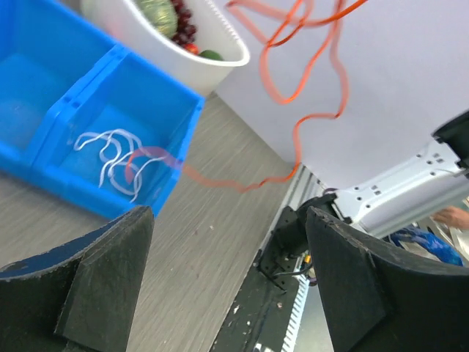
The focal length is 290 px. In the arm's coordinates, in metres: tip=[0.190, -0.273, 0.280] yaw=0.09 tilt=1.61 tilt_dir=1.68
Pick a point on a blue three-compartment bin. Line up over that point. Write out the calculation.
Blue three-compartment bin: at (82, 100)
Going straight down, the gripper lands at: (91, 331)
Gap right in the image: about -0.107 m
Gap up in the image: about 0.210 m
Image right, in the arm's axes = (cos(yaw), sin(yaw)) = (cos(0.09), sin(0.09)) = (0.996, 0.090)
Image up, in the arm's axes = (-sin(yaw), cos(yaw)) = (-0.090, 0.996)
Move = gap right * image right + gap up * image up = -0.107 * (0.996, 0.090) + 0.210 * (-0.090, 0.996) = (-0.125, 0.200) m
New position = tip + move = (0.190, -0.273) + (-0.125, 0.200) = (0.065, -0.073) m
Distance to move = sqrt((-0.125)^2 + 0.200^2) = 0.236 m
Lined up already (within 0.02 m)? 0.236 >= 0.02, so no
